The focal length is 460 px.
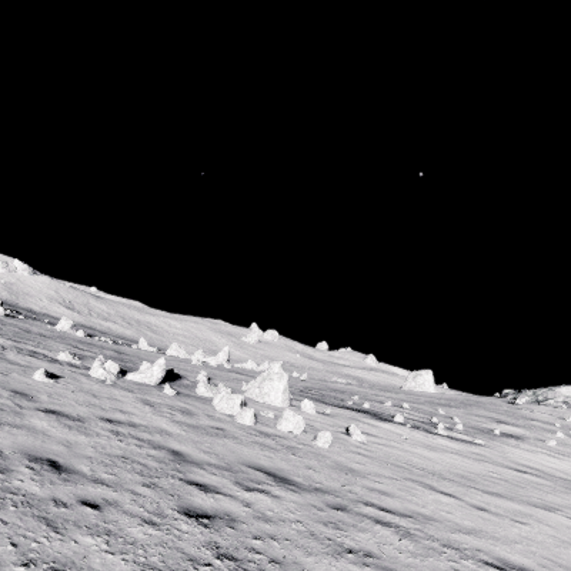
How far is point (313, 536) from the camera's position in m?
6.43

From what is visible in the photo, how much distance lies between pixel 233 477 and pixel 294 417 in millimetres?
5011

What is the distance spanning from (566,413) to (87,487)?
34.4 metres

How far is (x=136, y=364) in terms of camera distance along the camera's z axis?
60.7 ft

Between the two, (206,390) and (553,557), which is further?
(206,390)

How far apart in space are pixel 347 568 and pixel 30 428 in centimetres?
545

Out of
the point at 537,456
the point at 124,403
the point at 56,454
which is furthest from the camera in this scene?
the point at 537,456

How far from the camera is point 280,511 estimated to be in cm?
691

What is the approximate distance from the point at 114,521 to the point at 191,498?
1.52 m

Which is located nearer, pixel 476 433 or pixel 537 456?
pixel 537 456

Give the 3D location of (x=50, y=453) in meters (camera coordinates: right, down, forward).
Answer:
(-3.60, 2.58, 6.50)

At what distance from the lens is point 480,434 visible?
20978mm

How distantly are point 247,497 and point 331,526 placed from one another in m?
1.31

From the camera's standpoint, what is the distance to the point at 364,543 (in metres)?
6.72

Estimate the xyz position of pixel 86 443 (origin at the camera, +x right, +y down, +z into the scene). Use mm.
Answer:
(-3449, 2735, 7412)

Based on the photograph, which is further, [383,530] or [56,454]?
[383,530]

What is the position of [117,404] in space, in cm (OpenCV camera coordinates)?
(-418, 297, 1076)

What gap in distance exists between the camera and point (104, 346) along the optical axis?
2479cm

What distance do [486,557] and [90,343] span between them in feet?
72.2

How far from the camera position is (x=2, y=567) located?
12.0 ft

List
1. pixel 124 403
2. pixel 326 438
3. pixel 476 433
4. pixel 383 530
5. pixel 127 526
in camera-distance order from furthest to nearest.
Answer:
1. pixel 476 433
2. pixel 326 438
3. pixel 124 403
4. pixel 383 530
5. pixel 127 526

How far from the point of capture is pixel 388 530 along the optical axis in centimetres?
750

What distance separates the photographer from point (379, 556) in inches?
254
